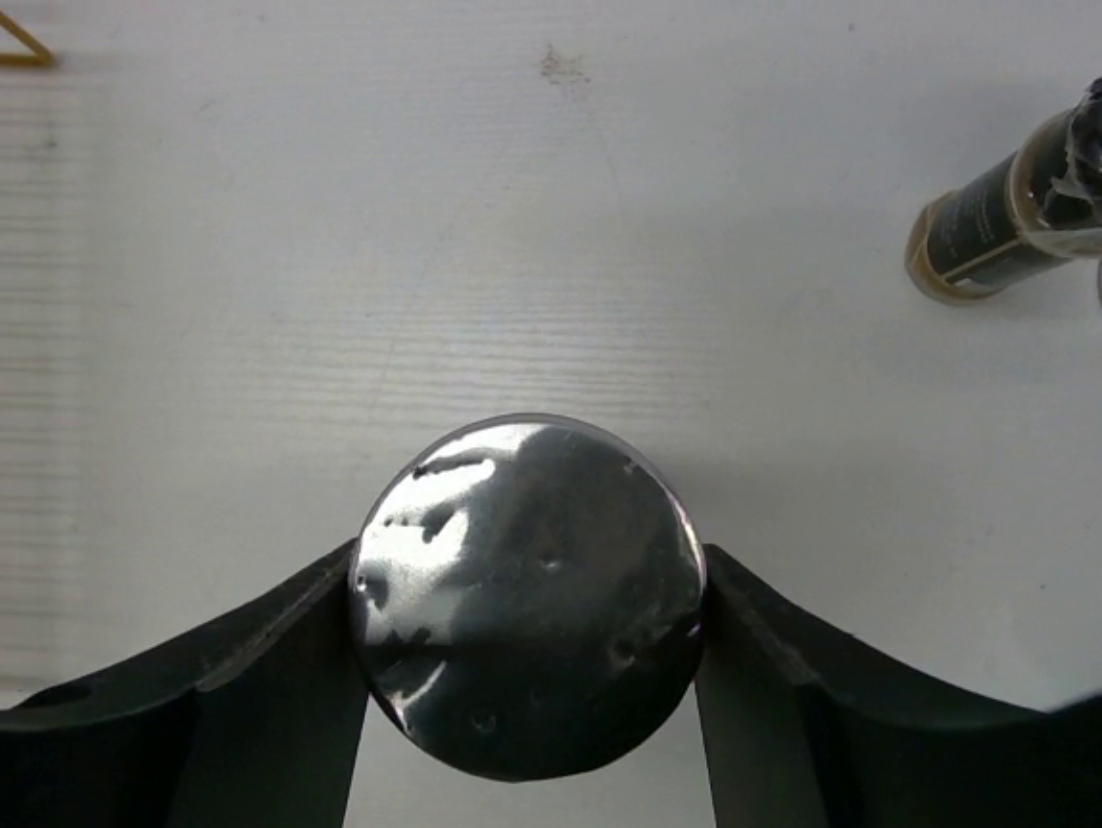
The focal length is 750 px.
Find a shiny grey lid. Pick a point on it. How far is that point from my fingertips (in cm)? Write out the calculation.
Where the fingertips would meet: at (536, 559), depth ~ 14.9 cm
Shiny grey lid: at (527, 575), depth ~ 11.5 cm
Forward = object depth - fingertip depth = 11.5 - 14.9 = -3.4 cm
Right of the fingertips ~ 0.0 cm
Down from the fingertips ~ -0.1 cm
Total distance = sqrt(forward**2 + right**2 + down**2) = sqrt((-3.4)**2 + 0.0**2 + (-0.1)**2) = 3.4 cm
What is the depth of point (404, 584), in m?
0.116
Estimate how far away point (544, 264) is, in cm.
27.6
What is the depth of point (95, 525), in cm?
28.4
